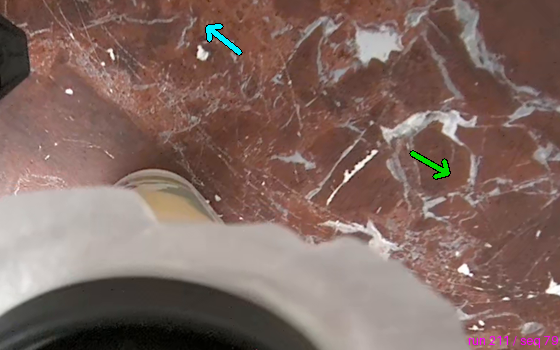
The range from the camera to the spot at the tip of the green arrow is 0.282 m.
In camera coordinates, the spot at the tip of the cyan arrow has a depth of 0.241 m.
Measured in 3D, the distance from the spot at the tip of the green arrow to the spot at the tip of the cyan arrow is 0.135 m.
